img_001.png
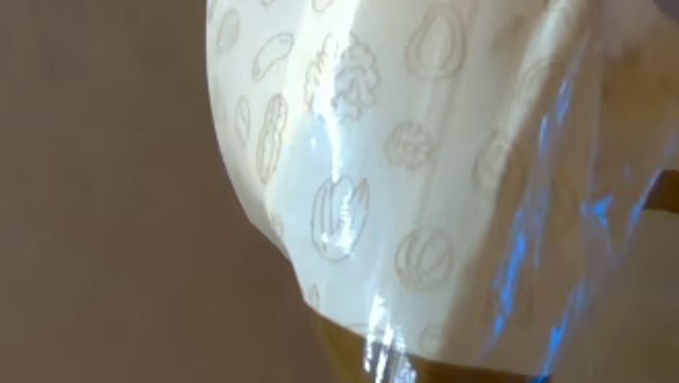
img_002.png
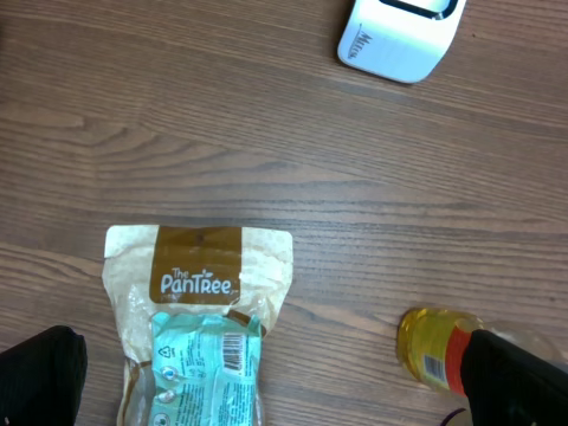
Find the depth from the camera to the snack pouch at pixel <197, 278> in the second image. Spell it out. Twenty-nine centimetres
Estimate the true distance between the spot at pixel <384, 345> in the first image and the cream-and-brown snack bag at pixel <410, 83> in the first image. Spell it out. Three centimetres
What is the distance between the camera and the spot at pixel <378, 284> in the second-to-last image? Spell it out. Seven centimetres
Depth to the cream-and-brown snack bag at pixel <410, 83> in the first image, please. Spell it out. Seven centimetres
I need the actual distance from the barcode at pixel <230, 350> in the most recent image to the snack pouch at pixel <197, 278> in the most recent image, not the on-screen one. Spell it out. Six centimetres
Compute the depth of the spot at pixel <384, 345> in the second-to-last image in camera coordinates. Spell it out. Seven centimetres
